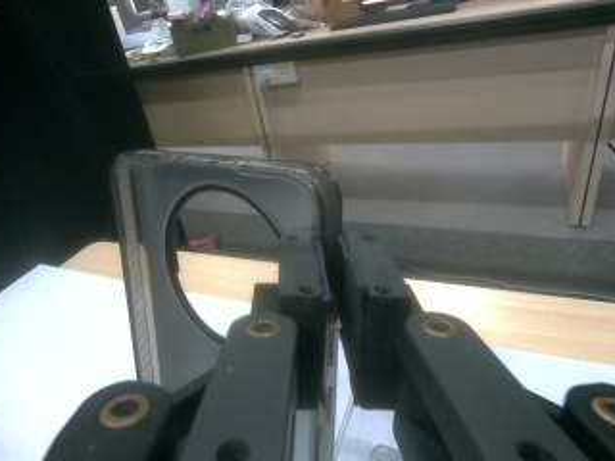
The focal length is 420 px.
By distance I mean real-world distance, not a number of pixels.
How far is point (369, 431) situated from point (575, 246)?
146.7 cm

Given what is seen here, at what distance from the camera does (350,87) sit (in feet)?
5.192

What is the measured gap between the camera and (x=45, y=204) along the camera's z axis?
1.345 meters

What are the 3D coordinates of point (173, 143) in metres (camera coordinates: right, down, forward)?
(-0.661, -0.432, 2.034)

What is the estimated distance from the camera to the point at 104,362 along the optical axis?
16.58 inches

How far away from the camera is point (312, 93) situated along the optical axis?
5.395ft

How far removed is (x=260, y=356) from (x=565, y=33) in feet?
5.055

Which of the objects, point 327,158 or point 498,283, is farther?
point 327,158

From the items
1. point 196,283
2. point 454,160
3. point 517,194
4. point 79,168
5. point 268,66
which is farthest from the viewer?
point 454,160

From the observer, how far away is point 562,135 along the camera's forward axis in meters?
1.442

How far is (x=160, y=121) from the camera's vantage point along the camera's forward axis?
1988 millimetres

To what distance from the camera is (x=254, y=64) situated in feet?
4.827

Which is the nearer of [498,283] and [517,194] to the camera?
[498,283]

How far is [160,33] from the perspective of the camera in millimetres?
1942

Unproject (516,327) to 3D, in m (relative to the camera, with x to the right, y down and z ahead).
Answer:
(0.184, 0.086, 0.378)

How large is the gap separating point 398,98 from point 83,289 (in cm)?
131.9

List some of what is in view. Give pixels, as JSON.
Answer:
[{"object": "panel", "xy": [148, 289]}]

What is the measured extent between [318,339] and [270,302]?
13mm
